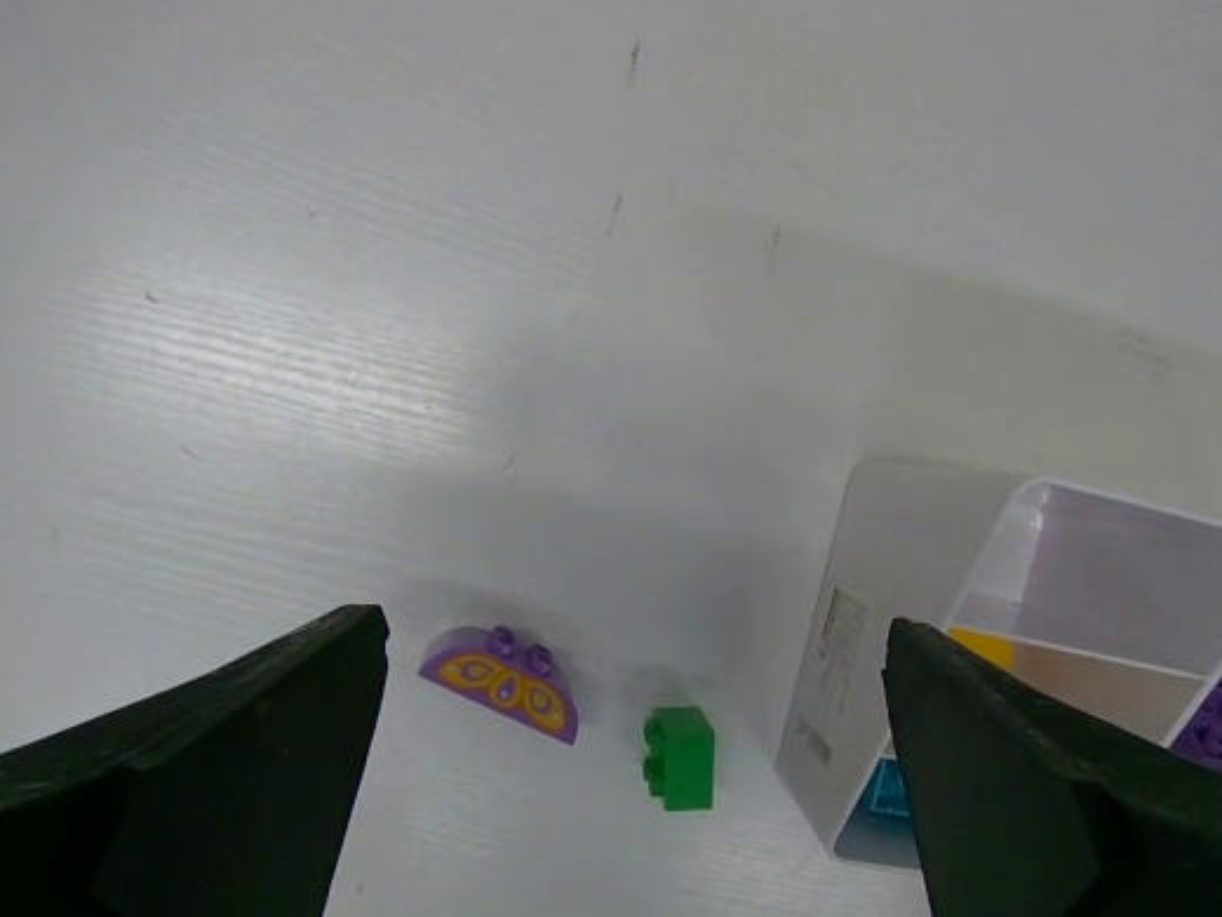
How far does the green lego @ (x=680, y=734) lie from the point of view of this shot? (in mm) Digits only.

353

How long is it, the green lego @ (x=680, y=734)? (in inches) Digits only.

1.5

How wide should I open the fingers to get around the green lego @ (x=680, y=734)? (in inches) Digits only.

1.0

